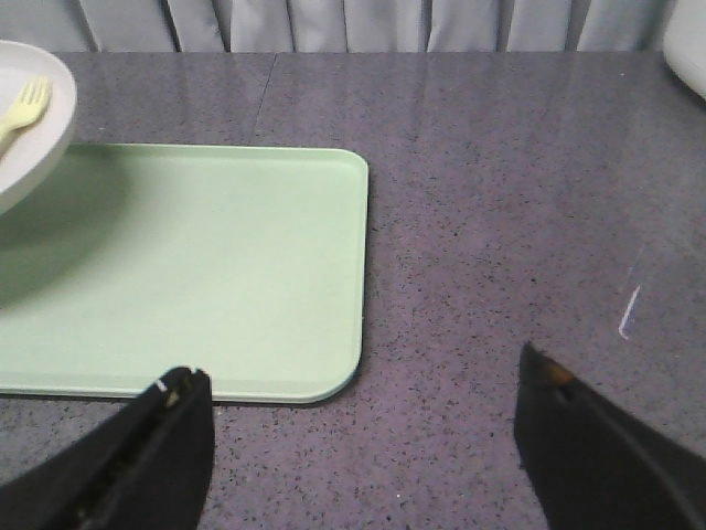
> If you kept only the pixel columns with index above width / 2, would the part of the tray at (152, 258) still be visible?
no
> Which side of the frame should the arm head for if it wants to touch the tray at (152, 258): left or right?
left
